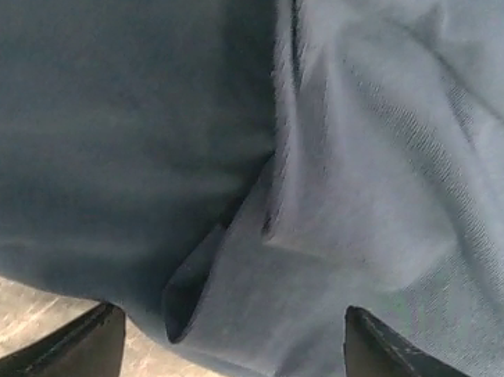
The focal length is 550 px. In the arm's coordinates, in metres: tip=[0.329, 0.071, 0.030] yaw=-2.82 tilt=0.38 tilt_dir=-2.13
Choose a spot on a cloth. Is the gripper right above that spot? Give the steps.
Cloth: at (236, 129)
Where the gripper would land: (226, 299)
Gap right in the picture ≈ 0.005 m
Gap up in the picture ≈ 0.048 m
Picture right, in the arm's axes = (cos(yaw), sin(yaw)) = (cos(-2.82), sin(-2.82)) = (-0.949, -0.316)
Picture up, in the arm's axes = (-sin(yaw), cos(yaw)) = (0.316, -0.949)
Move = gap right × picture right + gap up × picture up = 0.005 × (-0.949, -0.316) + 0.048 × (0.316, -0.949) = (0.010, -0.047) m
New position = tip + move = (0.329, 0.071) + (0.010, -0.047) = (0.339, 0.024) m
Length of the move = √(0.010² + (-0.047)²) = 0.048 m
Lined up (within 0.02 m)? 0.048 ≥ 0.02, so no
